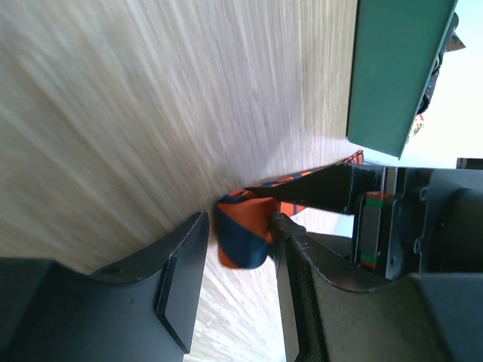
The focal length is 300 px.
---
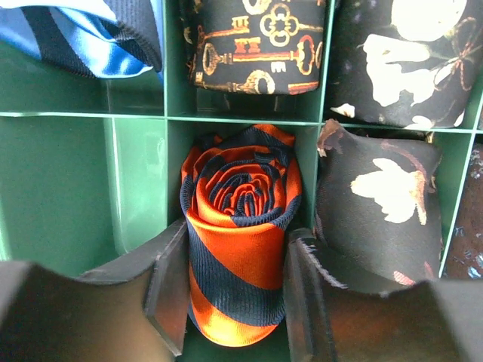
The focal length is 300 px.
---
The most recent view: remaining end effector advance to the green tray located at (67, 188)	0.008 m.
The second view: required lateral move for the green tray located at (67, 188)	Left.
